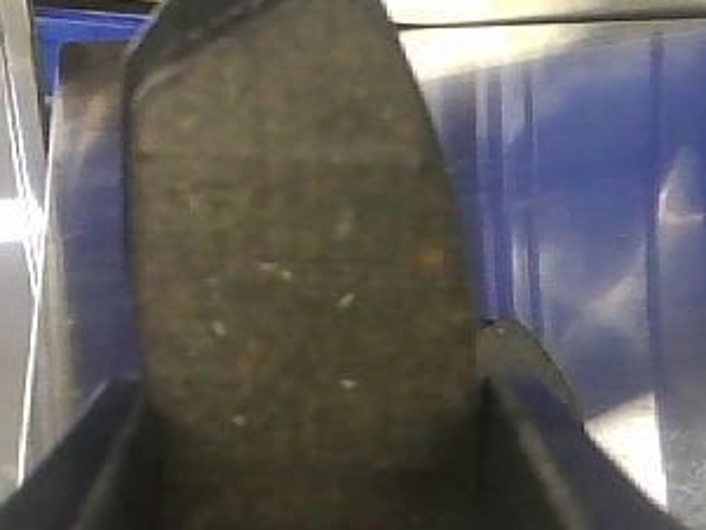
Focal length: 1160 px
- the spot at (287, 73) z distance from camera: 106 millimeters
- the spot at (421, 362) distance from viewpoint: 109 millimeters
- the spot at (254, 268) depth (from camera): 106 millimeters
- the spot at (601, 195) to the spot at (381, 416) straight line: 463 millimeters
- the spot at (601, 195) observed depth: 555 millimeters
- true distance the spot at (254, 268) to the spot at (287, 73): 18 millimeters
